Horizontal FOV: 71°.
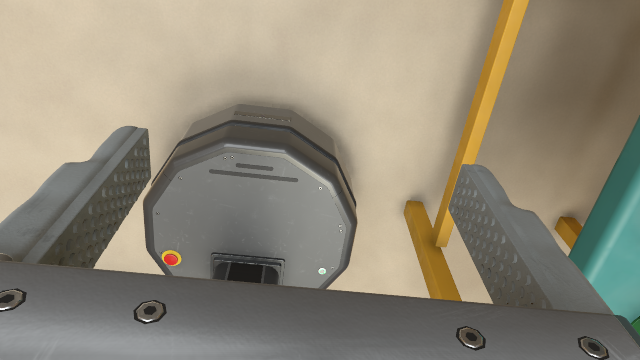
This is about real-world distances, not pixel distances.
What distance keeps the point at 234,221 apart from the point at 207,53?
1.396 ft

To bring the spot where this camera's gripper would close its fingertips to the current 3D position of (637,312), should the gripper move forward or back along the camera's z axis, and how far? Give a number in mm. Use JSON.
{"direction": "forward", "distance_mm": 388}

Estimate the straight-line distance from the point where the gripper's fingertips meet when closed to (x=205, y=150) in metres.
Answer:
0.845

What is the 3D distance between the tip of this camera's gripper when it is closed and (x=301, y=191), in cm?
85.6

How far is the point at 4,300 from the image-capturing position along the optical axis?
6.6cm

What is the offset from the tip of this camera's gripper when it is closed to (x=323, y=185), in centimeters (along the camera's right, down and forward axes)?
(1.3, 1.6, 84.8)

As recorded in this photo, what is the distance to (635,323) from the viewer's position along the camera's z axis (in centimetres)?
55.5

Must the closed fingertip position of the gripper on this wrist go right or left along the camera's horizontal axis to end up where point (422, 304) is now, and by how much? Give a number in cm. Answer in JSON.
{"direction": "right", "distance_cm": 2.3}

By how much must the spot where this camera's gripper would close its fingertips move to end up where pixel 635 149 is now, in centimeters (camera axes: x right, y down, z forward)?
(33.5, -2.8, 30.6)

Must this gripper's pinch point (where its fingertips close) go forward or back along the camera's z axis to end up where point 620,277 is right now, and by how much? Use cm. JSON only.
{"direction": "forward", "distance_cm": 36.0}

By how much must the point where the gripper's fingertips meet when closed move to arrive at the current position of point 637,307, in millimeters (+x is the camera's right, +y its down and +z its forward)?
(392, 159, 384)

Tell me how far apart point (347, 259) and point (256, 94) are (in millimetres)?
486

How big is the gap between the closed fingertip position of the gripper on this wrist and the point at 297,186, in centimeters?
85.0

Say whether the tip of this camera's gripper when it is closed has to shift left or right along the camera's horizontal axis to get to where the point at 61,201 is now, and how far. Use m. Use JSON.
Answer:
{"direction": "left", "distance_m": 0.058}

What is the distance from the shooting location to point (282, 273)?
112.5cm

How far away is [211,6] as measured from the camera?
1066 mm

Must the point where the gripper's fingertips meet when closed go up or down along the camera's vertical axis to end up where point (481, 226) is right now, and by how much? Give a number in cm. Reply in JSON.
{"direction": "down", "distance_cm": 1.8}

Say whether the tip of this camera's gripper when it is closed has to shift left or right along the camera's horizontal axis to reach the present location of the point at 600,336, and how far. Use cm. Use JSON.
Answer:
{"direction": "right", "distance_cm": 5.3}

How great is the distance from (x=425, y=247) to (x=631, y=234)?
661mm

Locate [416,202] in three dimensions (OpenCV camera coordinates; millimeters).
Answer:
(286, 67, 1332)
